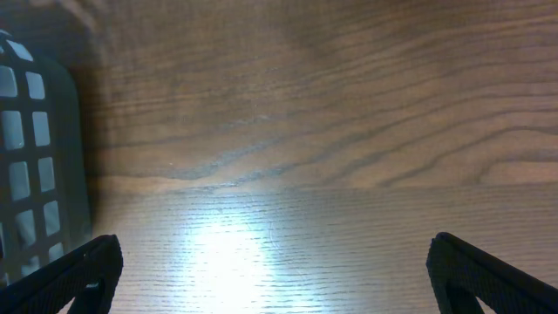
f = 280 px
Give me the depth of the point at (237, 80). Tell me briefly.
Depth: 0.240m.
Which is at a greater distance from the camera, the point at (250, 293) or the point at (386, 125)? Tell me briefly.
The point at (250, 293).
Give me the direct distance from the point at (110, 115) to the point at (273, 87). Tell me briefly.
Straight line: 0.155m.
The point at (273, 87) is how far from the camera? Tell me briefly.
The camera is 0.237m from the point at (273, 87).
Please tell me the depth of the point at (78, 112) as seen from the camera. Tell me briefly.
About 0.256m.
